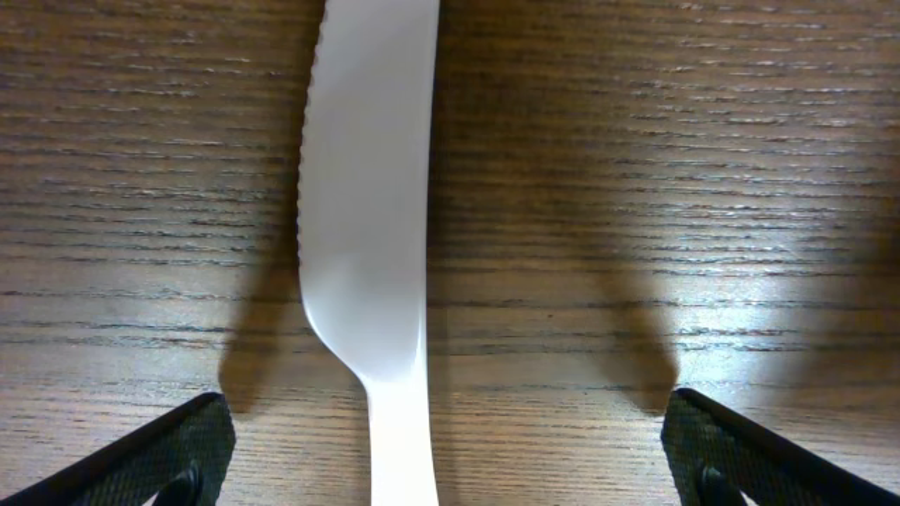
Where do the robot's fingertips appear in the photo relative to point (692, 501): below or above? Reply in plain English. The robot's fingertips appear above point (692, 501) in the photo.
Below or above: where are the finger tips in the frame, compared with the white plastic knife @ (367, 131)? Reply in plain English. The finger tips appear below the white plastic knife @ (367, 131) in the frame.
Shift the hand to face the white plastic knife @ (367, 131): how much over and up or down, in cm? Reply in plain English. 1.2 cm left and 5.8 cm up.
